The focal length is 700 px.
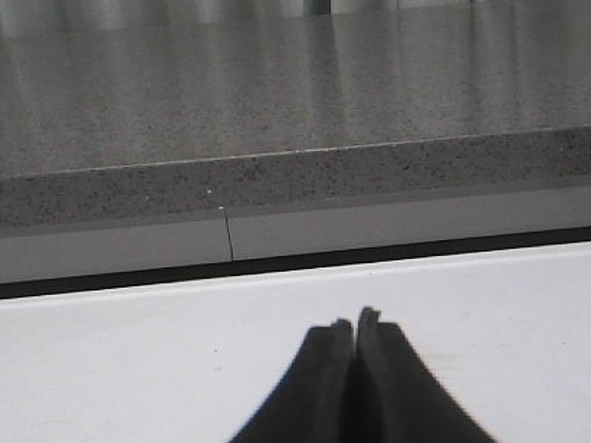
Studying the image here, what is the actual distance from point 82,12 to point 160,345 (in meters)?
0.81

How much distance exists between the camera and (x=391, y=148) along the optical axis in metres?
0.50

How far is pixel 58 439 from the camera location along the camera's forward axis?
40.3 cm

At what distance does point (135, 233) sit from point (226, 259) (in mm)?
70

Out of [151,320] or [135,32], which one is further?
[135,32]

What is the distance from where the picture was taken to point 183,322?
49.6 centimetres

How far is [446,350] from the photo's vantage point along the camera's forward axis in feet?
1.42

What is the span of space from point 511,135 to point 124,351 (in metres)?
0.30

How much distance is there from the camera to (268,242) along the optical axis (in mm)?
547

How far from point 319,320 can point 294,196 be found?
0.10 meters

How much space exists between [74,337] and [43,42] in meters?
0.70

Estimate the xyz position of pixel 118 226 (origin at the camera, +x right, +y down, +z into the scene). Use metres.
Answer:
(-0.131, 0.004, 0.539)

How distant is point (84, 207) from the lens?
1.712 feet

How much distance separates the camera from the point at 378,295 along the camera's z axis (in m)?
0.50

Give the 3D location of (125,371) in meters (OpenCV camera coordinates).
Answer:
(-0.105, 0.093, 0.453)

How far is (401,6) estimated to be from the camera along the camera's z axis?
43.18 inches

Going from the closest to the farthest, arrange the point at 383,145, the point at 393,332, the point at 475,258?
the point at 393,332 → the point at 383,145 → the point at 475,258

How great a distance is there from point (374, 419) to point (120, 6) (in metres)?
1.11

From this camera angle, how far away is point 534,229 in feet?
1.78

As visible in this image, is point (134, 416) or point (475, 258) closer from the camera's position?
point (134, 416)

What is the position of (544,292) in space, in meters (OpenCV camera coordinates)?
(0.172, 0.049, 0.478)

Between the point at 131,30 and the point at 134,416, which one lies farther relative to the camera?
the point at 131,30

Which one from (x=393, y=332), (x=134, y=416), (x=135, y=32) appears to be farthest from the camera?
(x=135, y=32)
